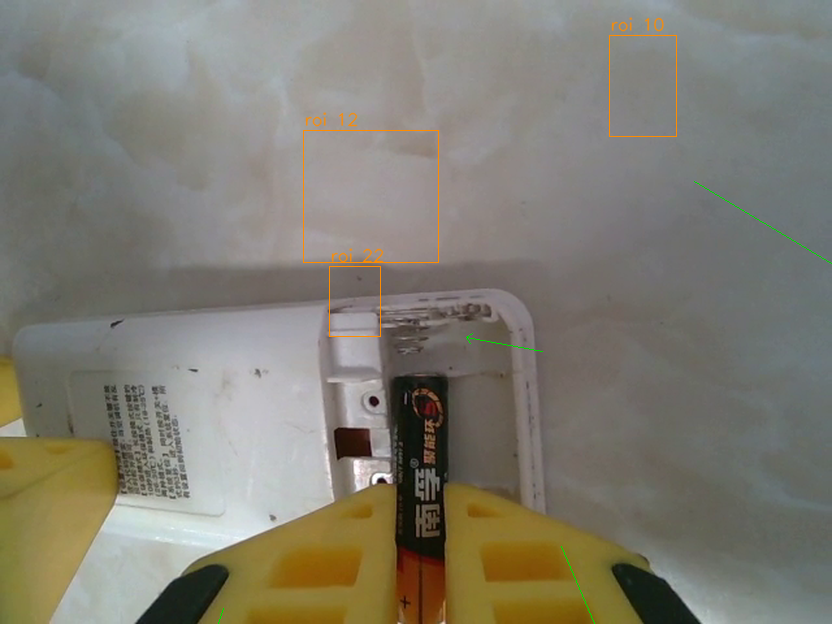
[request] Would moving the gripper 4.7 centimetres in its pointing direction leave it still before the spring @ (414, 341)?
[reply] No
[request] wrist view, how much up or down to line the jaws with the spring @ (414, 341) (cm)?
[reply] 2.3 centimetres up
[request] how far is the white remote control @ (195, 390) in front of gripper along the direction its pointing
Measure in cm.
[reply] 1.8 centimetres
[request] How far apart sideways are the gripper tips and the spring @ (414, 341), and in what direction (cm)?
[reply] 0.1 centimetres to the left
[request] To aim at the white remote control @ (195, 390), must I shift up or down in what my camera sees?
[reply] Up
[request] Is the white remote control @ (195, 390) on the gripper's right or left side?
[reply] Left
